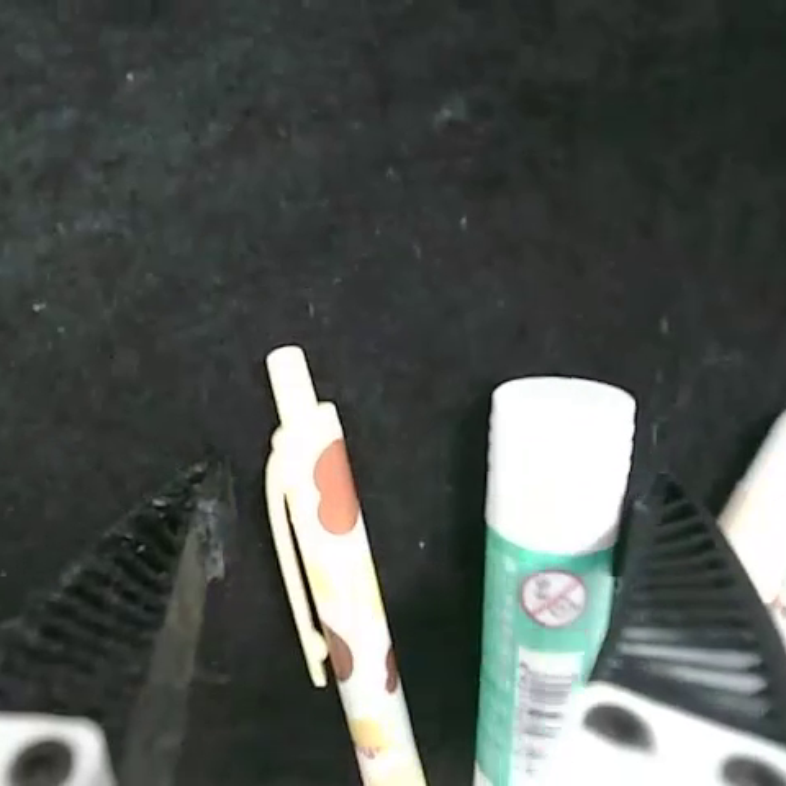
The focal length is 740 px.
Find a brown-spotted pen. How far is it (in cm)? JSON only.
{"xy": [334, 608], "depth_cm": 12.3}
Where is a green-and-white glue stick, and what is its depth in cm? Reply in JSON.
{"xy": [547, 559], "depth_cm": 11.3}
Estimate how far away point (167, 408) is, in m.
0.118
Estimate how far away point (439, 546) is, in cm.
12.8
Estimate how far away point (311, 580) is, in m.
0.123
